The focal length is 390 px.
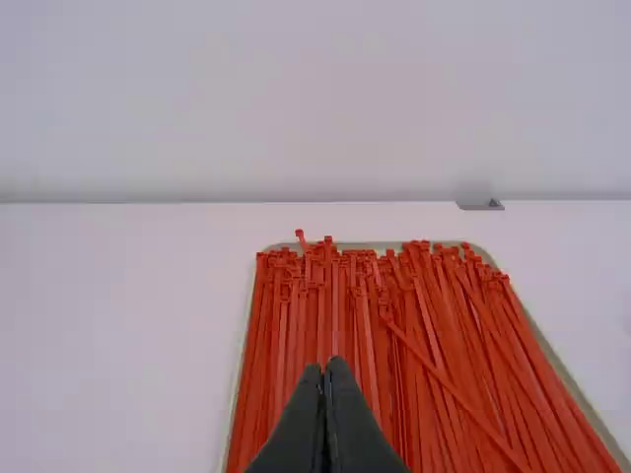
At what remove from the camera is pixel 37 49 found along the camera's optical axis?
46.6cm

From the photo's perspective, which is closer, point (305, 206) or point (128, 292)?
point (128, 292)

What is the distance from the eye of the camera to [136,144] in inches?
21.07

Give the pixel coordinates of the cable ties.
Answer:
(394, 336)

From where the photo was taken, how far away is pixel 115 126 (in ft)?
1.707

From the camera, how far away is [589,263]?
44.5 centimetres

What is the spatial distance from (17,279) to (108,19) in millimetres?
317

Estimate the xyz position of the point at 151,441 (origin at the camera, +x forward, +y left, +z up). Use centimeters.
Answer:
(26.2, 11.9, -13.9)

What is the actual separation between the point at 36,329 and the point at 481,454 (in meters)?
0.382

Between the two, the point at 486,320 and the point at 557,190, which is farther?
the point at 557,190

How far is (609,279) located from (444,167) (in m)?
0.256

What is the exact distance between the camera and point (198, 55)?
1.571 ft

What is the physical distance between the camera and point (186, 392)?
0.965ft

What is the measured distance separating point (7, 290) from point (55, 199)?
0.743 feet

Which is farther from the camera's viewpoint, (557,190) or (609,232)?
(557,190)

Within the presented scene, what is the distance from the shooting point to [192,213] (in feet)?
1.746

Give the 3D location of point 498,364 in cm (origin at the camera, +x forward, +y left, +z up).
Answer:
(31.2, -14.2, -10.1)

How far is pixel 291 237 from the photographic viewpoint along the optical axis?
474 mm
